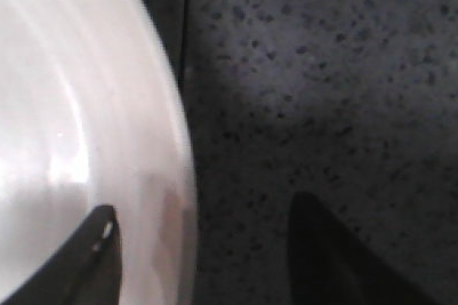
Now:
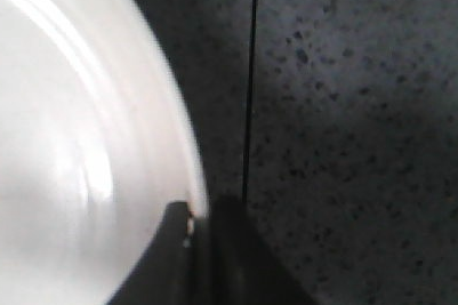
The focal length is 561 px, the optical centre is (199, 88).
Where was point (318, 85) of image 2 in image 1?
[253, 43]
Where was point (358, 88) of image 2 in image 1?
[295, 47]
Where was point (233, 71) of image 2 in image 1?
[165, 27]
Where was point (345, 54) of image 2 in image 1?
[282, 10]
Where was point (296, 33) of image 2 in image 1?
out of view
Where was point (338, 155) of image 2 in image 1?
[274, 118]
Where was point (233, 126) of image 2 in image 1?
hidden
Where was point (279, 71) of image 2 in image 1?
[213, 28]
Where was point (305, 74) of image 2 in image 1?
[241, 32]
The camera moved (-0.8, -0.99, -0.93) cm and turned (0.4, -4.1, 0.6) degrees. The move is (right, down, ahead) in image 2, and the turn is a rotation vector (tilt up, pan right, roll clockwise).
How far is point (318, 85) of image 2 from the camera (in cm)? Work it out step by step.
Match in image 1: (253, 43)
Lens distortion: small
Corrected for the turn = (253, 43) rotated by (-0.4, 4.1, -0.6) degrees = (293, 46)
Disparity in y = 46 - 85 = -39 px
Pixels from centre = 46 - 88 = -42 px
Depth = (focal length × move down - pixels from centre × move ahead) / disparity = (561 × (-0.99) - (-42) × (-0.93)) / (-39) = (-555.39 - 39.06) / (-39) = -594.45 / (-39) = 15.2 cm
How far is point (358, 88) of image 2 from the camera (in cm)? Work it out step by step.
Match in image 1: (295, 47)
Lens distortion: small
Corrected for the turn = (295, 47) rotated by (-0.4, 4.1, -0.6) degrees = (336, 49)
Disparity in y = 49 - 88 = -39 px
Pixels from centre = 49 - 88 = -39 px
Depth = (focal length × move down - pixels from centre × move ahead) / disparity = (561 × (-0.99) - (-39) × (-0.93)) / (-39) = (-555.39 - 36.27) / (-39) = -591.66 / (-39) = 15.2 cm
